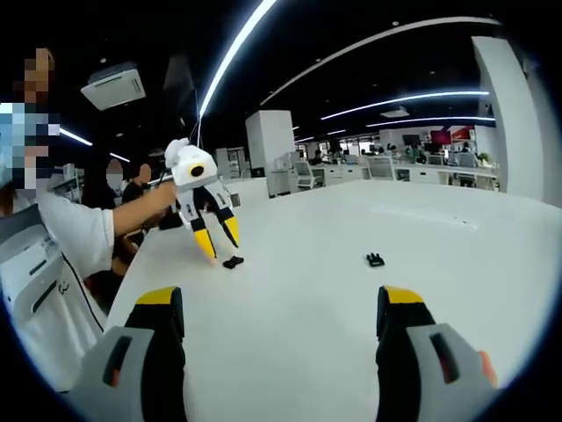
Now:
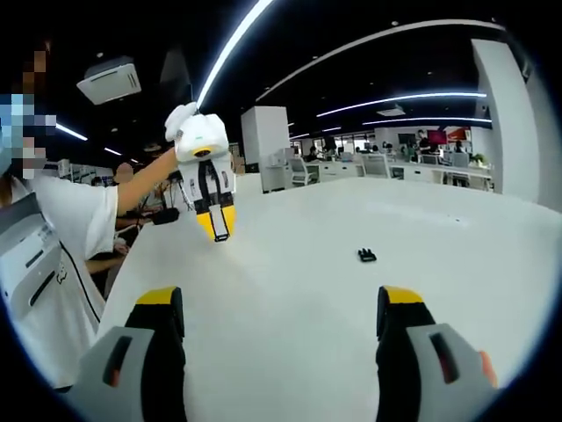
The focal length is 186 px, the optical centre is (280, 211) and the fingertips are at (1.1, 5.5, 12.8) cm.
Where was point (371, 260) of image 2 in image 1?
[379, 265]
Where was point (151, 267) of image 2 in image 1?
[154, 273]
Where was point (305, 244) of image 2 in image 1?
[311, 250]
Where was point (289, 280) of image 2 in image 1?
[295, 286]
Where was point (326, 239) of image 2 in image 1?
[332, 244]
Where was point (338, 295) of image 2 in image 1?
[345, 301]
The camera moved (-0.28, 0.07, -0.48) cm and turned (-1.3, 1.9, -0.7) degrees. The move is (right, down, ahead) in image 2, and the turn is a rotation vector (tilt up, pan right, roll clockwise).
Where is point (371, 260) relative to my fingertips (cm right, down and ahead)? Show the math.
Match in image 1: (379, 265)
Lens distortion: too large to triangulate
Depth by eye: about 21.5 cm
Right of the camera: about 11.9 cm
Down from the camera: about 6.4 cm
Offset = (right, down, depth) - fingertips = (11.9, 6.4, 21.5) - (1.1, 5.5, 12.8) = (10.8, 0.9, 8.7) cm
Is that point where the fingertips would close? no
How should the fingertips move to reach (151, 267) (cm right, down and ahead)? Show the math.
Match in image 1: (154, 273)
Lens distortion: too large to triangulate
Depth by eye: about 25.0 cm
Right of the camera: about -21.9 cm
Down from the camera: about 9.6 cm
Offset = (right, down, depth) - fingertips = (-21.9, 9.6, 25.0) - (1.1, 5.5, 12.8) = (-23.0, 4.1, 12.2) cm
Is that point where the fingertips would close? no
